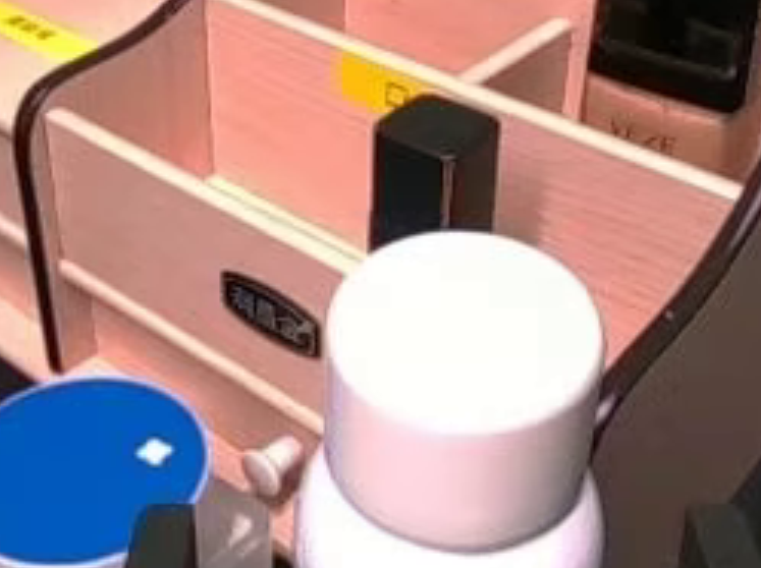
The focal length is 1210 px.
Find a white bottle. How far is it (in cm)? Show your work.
Position in the image: (447, 511)
Endpoints: (297, 516), (600, 520)
Apparent size = sqrt((600 - 297)^2 + (520 - 516)^2) = 303 px
Real size: about 4.0 cm
Distance from the camera = focal length * real size / apparent size = 1210 * 4.0 / 303 = 16.0 cm
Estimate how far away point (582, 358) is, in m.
0.15
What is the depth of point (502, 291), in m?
0.15
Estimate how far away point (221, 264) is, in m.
0.27
